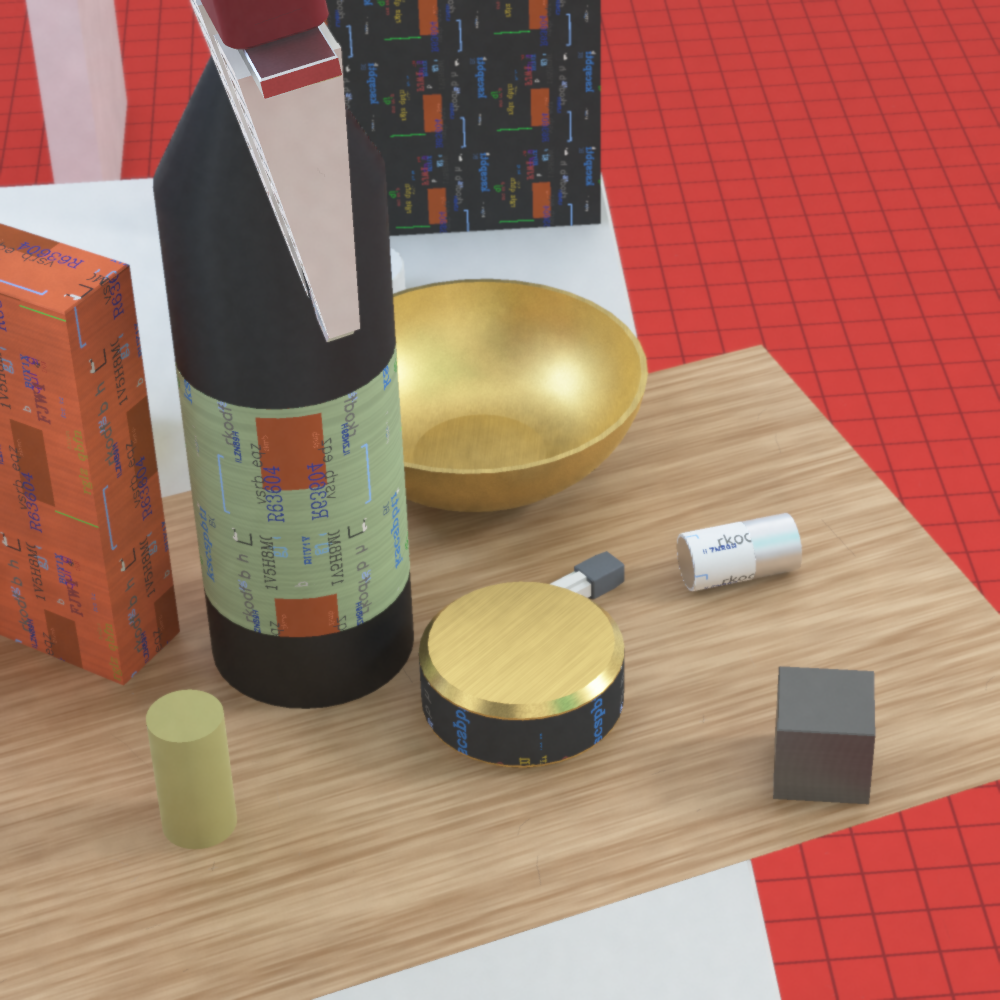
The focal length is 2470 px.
Measure how much further back the surface at (963, 85) is relative to the bowl at (509, 391).
1772 mm
I'd like the distance from the camera to the battery at (739, 551).
1083 mm
Tell me how far into the scene the can at (522, 674) sits, measured from the camera.
1002 mm
depth check: the plug at (594, 576) vs the surface at (646, 322), which is farther
the surface at (646, 322)
Is the surface at (681, 761) at less than 440 mm from the camera?
no
How far into the scene is the surface at (218, 764), counting from the camera?
958 mm
From where the camera stands, is the surface at (340, 614) or the surface at (657, 356) closer?
the surface at (340, 614)
How far away does the surface at (269, 449) sit from the point where this was shot?
958 mm
